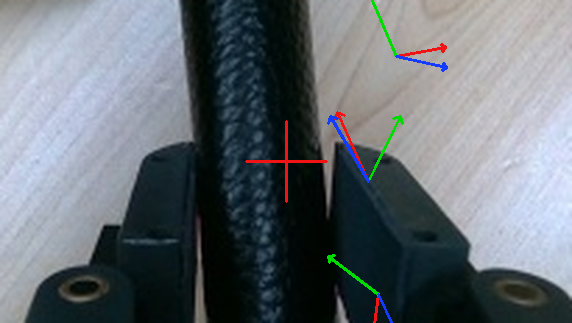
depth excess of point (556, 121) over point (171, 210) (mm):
102
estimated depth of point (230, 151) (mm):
96
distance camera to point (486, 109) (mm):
186
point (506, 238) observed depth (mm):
181
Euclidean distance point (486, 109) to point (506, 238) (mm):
37
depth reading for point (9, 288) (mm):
174
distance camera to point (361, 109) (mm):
185
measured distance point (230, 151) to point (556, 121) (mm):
125
